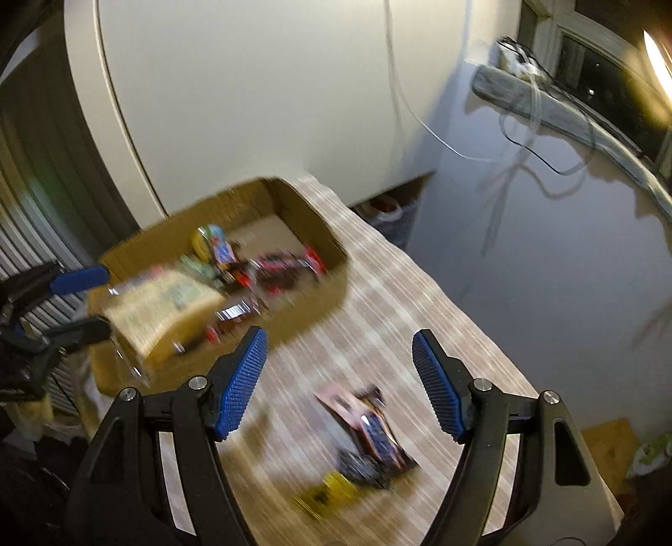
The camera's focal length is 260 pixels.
(1) What's the depth to the tablecloth @ x=403, y=303 in centimeters? A rough figure will do. Answer in a sentence.
Solution: The camera sees the tablecloth @ x=403, y=303 at a depth of 26 centimetres.
(2) Quick one: the spot at pixel x=414, y=247 or the spot at pixel x=401, y=64, which is farther out from the camera? Answer in a sentence.
Solution: Out of the spot at pixel x=401, y=64 and the spot at pixel x=414, y=247, the one further from the camera is the spot at pixel x=414, y=247.
(3) farther from camera: the spot at pixel x=300, y=328 or the spot at pixel x=161, y=378? Answer in a sentence.
Solution: Between the spot at pixel x=300, y=328 and the spot at pixel x=161, y=378, the one lying at greater depth is the spot at pixel x=300, y=328.
(4) Which is at a greater distance from the camera, the spot at pixel x=444, y=70 or the spot at pixel x=474, y=241? Answer in a sentence.
Solution: Ranking the spot at pixel x=444, y=70 and the spot at pixel x=474, y=241 by depth, the farther comes out as the spot at pixel x=474, y=241.
(5) If I'm looking through this camera, how far away is the spot at pixel x=242, y=163 in centimeters? A rough figure will do. Answer in a sentence.
Solution: The camera is separated from the spot at pixel x=242, y=163 by 34 centimetres.
(6) What is the Euclidean distance between the spot at pixel x=242, y=163 and the tablecloth @ x=403, y=303 in centimeters? A rough figure will do. Answer in a sentence.
Solution: A string stretched from the spot at pixel x=242, y=163 to the tablecloth @ x=403, y=303 would measure 29 centimetres.
